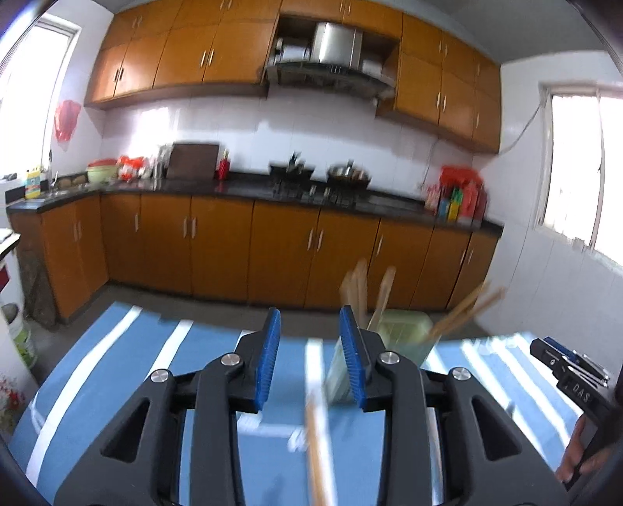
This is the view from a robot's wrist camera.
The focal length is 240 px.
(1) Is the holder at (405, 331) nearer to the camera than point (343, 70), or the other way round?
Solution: holder at (405, 331)
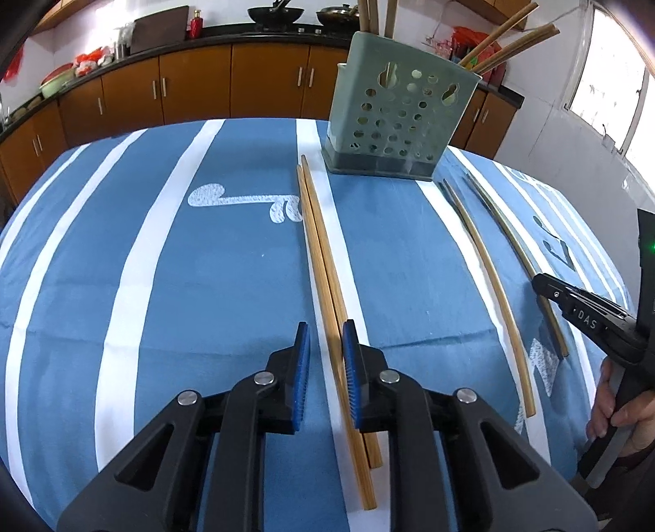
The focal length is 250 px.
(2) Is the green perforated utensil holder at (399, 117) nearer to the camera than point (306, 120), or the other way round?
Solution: green perforated utensil holder at (399, 117)
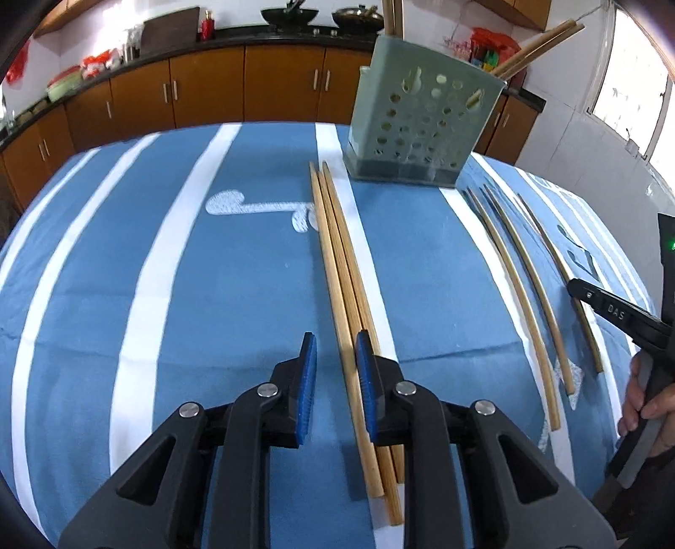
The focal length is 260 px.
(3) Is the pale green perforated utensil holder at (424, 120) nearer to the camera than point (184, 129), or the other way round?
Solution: pale green perforated utensil holder at (424, 120)
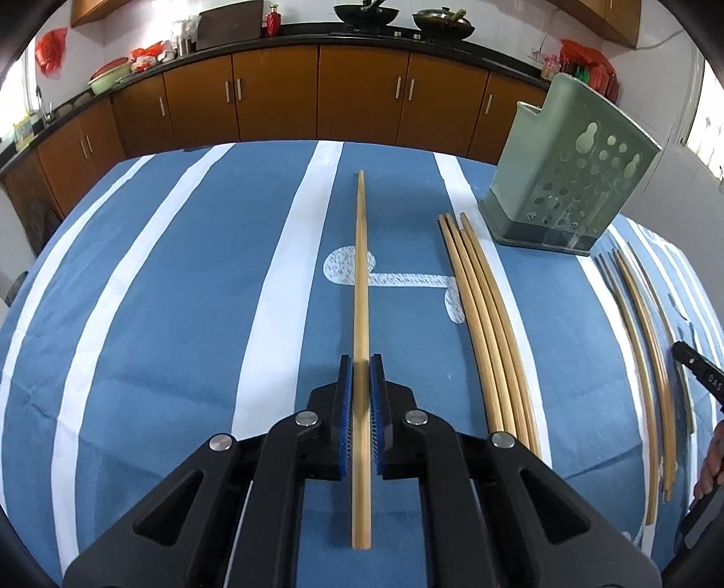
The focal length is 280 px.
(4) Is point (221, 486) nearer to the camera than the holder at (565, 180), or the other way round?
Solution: point (221, 486)
